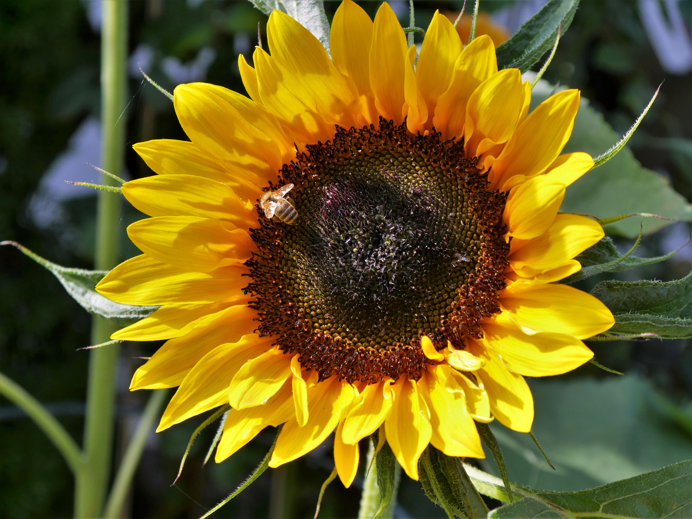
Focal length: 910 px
Question: Is the dark flower center at (378, 253) more than 0.1 meters from where the picture was taken? Return a boolean.
Answer: true

Question: In three-dimensional space, how far apart are the green leaf at (610, 260) and the yellow petal at (170, 283)? (in m) Tell me briefly.
Answer: They're about 0.142 meters apart.

Question: Can you tell how far the yellow petal at (170, 283) is from the camera? (in m) Tell me briefly.
Answer: I'd estimate 0.303 meters.

Question: Work out how far the brown ring of florets at (377, 353) is from the camera's viewpoint. (in m) Tell me briefly.
Answer: Around 0.310 meters.

Question: How far is the green sepal at (624, 137) from the dark flower center at (378, 253)? (in m) Tell me briefly.
Answer: Somewhere around 0.088 meters.

Question: What's the distance to the green sepal at (624, 137) from the camera position? (in m) Tell me briefly.
Answer: Depth: 0.265 meters.

Question: How far is the green leaf at (610, 260) from where the picture was taken? (in m) Tell me briefly.
Answer: 0.278 meters, roughly.

